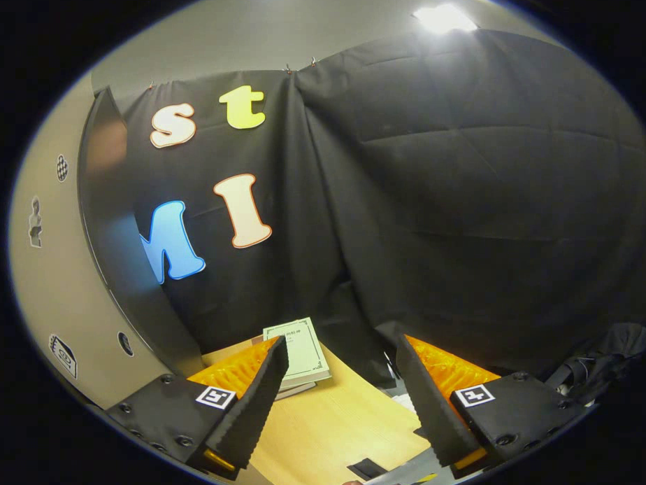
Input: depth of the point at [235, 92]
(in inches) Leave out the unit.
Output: 30
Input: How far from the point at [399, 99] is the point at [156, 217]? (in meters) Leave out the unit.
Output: 0.95
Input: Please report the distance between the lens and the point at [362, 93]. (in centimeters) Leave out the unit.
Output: 67
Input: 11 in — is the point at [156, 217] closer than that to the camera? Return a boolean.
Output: False
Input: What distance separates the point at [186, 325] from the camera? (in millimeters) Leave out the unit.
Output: 691
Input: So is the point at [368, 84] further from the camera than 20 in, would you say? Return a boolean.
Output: True
